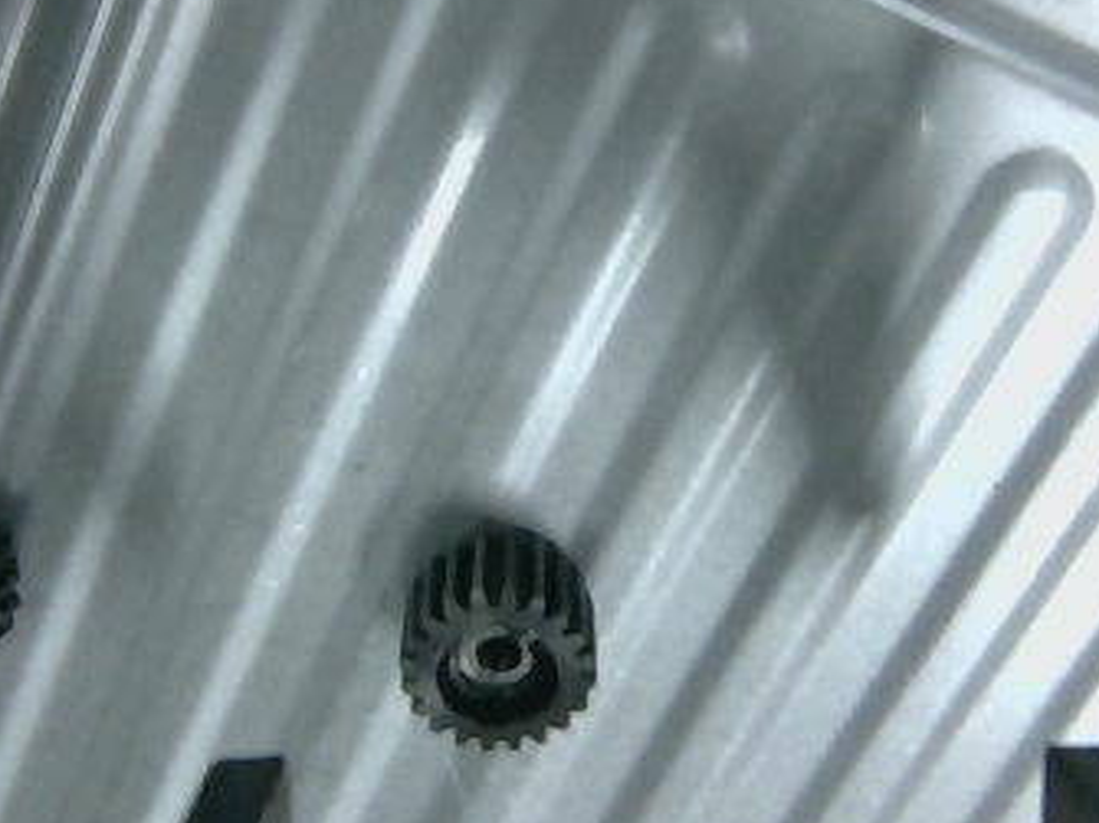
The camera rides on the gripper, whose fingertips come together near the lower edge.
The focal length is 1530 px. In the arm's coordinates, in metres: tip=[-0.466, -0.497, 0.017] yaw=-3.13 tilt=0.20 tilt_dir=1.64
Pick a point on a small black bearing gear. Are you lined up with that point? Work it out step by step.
Small black bearing gear: pixel (500, 654)
Where the gripper would land: (646, 703)
Offset right in the picture ~ -0.016 m
Offset up in the picture ~ 0.013 m
Picture right, in the arm's axes = (cos(yaw), sin(yaw)) = (cos(-3.13), sin(-3.13)) = (-1.000, -0.012)
Picture up, in the arm's axes = (-sin(yaw), cos(yaw)) = (0.012, -1.000)
Move = offset right * picture right + offset up * picture up = -0.016 * (-1.000, -0.012) + 0.013 * (0.012, -1.000) = (0.016, -0.013) m
Target = tip + move = (-0.466, -0.497) + (0.016, -0.013) = (-0.450, -0.510) m
Distance to move = sqrt(0.016**2 + (-0.013)**2) = 0.021 m
Lined up (within 0.02 m)? 0.021 >= 0.02, so no
